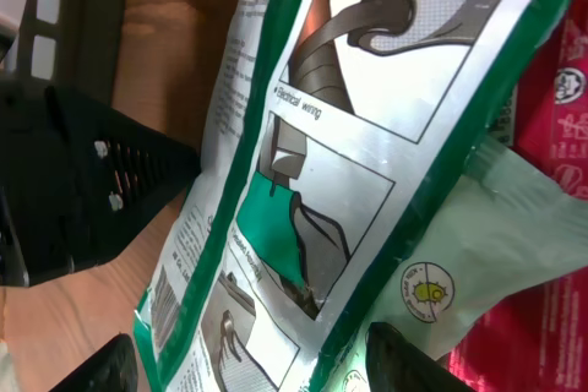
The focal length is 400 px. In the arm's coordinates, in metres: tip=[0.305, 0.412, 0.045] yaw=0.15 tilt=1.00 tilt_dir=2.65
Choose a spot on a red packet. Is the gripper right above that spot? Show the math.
Red packet: pixel (523, 355)
Going straight down, the gripper lands at: (286, 355)
Error right in the image ≈ 0.045 m
Error up in the image ≈ 0.004 m
Image right, in the arm's axes = (cos(yaw), sin(yaw)) = (cos(0.15), sin(0.15)) = (0.989, 0.149)
Image up, in the arm's axes = (-sin(yaw), cos(yaw)) = (-0.149, 0.989)
Move = error right × image right + error up × image up = 0.045 × (0.989, 0.149) + 0.004 × (-0.149, 0.989) = (0.044, 0.011) m
New position = tip + move = (0.305, 0.412) + (0.044, 0.011) = (0.349, 0.423) m
Distance to move = √(0.044² + 0.011²) = 0.045 m
Lined up (within 0.02 m)? 0.045 ≥ 0.02, so no
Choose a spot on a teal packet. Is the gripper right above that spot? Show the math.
Teal packet: pixel (512, 234)
Going straight down, the gripper lands at: (286, 355)
Error right in the image ≈ 0.049 m
Error up in the image ≈ 0.030 m
Image right, in the arm's axes = (cos(yaw), sin(yaw)) = (cos(0.15), sin(0.15)) = (0.989, 0.149)
Image up, in the arm's axes = (-sin(yaw), cos(yaw)) = (-0.149, 0.989)
Move = error right × image right + error up × image up = 0.049 × (0.989, 0.149) + 0.030 × (-0.149, 0.989) = (0.044, 0.037) m
New position = tip + move = (0.305, 0.412) + (0.044, 0.037) = (0.349, 0.449) m
Distance to move = √(0.044² + 0.037²) = 0.057 m
Lined up (within 0.02 m)? 0.057 ≥ 0.02, so no
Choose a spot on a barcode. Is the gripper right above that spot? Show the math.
Barcode: pixel (164, 312)
Going straight down, the gripper lands at: (286, 355)
Error right in the image ≈ -0.097 m
Error up in the image ≈ 0.000 m
Image right, in the arm's axes = (cos(yaw), sin(yaw)) = (cos(0.15), sin(0.15)) = (0.989, 0.149)
Image up, in the arm's axes = (-sin(yaw), cos(yaw)) = (-0.149, 0.989)
Move = error right × image right + error up × image up = -0.097 × (0.989, 0.149) + 0.000 × (-0.149, 0.989) = (-0.096, -0.014) m
New position = tip + move = (0.305, 0.412) + (-0.096, -0.014) = (0.209, 0.398) m
Distance to move = √((-0.096)² + (-0.014)²) = 0.097 m
Lined up (within 0.02 m)? 0.097 ≥ 0.02, so no
